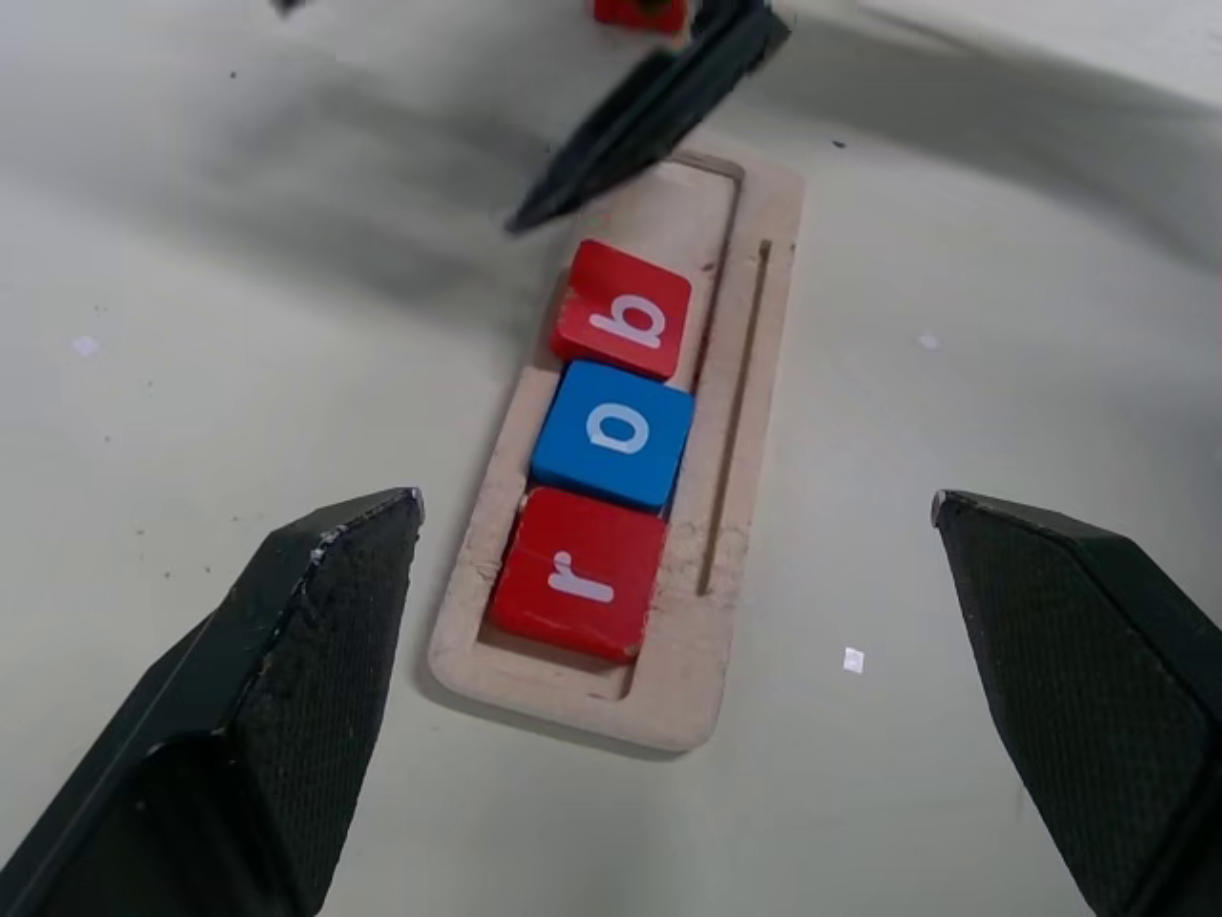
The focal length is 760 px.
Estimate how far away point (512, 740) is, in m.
0.146
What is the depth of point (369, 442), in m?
0.171
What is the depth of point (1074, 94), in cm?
26.3
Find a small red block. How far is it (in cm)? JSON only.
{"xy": [575, 591], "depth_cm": 15.3}
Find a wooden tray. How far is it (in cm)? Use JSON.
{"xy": [715, 214], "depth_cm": 21.4}
